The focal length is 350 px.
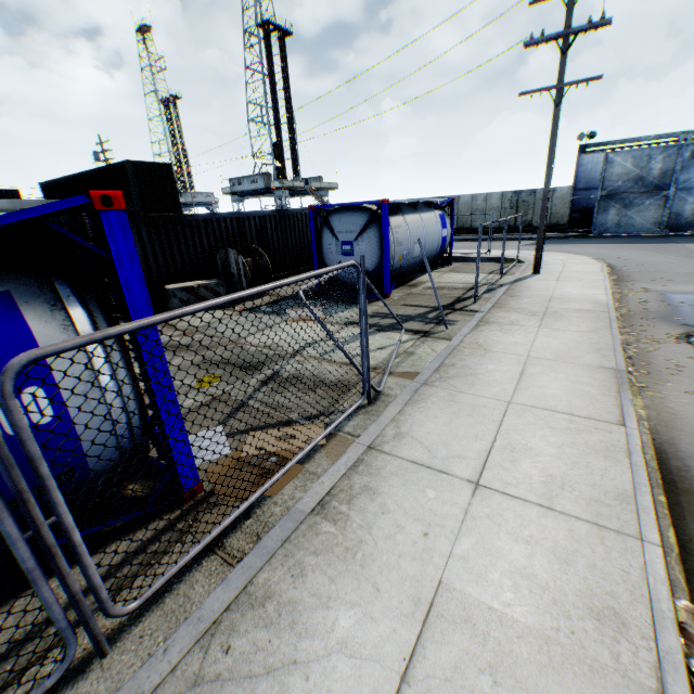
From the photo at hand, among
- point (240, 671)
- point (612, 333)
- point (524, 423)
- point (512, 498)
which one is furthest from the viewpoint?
point (612, 333)

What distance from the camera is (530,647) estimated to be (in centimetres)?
230

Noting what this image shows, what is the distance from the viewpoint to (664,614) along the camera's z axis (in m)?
2.43

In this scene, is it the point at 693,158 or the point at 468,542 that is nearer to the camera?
the point at 468,542

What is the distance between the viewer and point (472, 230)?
31.1 meters

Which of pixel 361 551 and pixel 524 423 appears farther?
pixel 524 423

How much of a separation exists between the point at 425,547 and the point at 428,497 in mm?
577

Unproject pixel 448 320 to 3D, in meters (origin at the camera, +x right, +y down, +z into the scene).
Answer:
(2.59, -0.68, 8.85)

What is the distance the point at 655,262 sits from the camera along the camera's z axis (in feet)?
49.4

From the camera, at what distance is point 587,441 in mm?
4172

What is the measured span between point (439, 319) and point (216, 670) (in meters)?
7.97

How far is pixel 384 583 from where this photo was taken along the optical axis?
275cm

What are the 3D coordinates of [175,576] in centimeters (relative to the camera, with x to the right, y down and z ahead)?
(-145, 193, 292)

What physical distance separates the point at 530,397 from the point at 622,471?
1604 millimetres

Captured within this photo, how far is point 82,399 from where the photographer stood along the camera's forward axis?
9.00 ft

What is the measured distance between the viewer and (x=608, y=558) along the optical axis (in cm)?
282

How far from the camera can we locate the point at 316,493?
3.68m

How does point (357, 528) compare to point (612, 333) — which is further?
point (612, 333)

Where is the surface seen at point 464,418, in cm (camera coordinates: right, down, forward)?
(163, 98, 480)

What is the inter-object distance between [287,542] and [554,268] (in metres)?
15.3

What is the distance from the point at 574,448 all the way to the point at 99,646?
4.76 metres

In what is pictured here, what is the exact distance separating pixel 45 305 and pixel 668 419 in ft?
23.5

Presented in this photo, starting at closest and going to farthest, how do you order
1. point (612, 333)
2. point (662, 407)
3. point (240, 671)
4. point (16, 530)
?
point (16, 530), point (240, 671), point (662, 407), point (612, 333)
